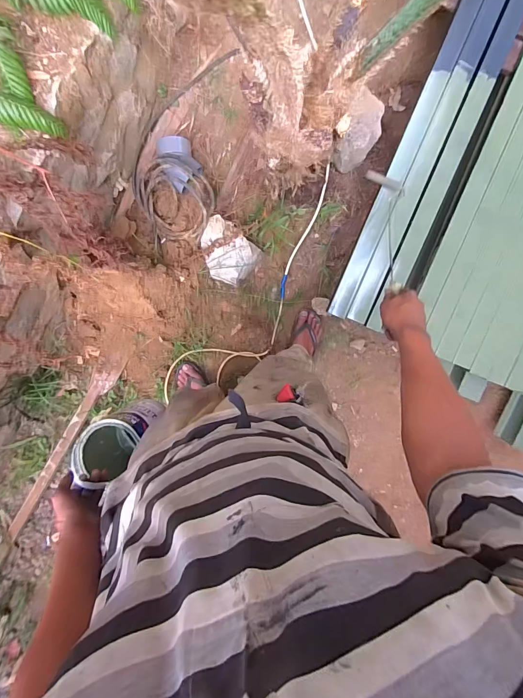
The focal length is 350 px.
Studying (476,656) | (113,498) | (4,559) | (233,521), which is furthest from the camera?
(4,559)

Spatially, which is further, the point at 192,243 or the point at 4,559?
the point at 4,559

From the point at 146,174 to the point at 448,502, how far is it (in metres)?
1.249

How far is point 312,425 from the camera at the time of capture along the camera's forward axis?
1.866 feet

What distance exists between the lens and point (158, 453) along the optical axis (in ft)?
1.789

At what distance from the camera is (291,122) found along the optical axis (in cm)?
54.8

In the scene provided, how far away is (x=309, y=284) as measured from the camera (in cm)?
129.8

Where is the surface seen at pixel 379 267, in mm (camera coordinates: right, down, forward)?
(354, -253, 1024)

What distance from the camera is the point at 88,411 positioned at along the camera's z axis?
1323 millimetres

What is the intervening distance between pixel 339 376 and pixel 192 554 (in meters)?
1.174

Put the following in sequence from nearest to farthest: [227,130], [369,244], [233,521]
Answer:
[233,521]
[369,244]
[227,130]

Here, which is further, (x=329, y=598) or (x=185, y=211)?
(x=185, y=211)

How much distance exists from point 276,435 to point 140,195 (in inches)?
43.41

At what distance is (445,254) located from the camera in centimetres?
102.6

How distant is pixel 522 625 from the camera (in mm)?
206

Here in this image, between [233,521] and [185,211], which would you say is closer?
[233,521]

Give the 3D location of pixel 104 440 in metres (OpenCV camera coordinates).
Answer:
(-0.405, 0.226, 0.914)

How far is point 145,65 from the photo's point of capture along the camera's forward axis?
956 mm

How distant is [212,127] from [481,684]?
137.1cm

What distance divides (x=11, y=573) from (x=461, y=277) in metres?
1.976

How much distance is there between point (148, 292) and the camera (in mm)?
1151

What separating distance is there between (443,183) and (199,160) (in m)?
0.808

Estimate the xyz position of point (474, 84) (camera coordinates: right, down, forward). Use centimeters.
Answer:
(61.1, -76.4, 91.7)
